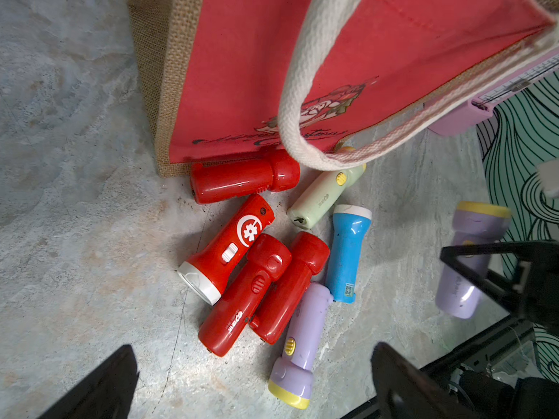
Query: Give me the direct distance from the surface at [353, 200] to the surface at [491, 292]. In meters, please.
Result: 0.177 m
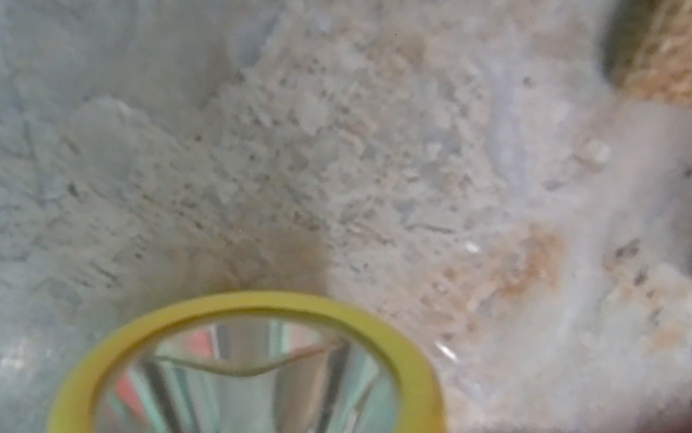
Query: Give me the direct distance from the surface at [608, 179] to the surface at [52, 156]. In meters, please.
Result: 0.087 m
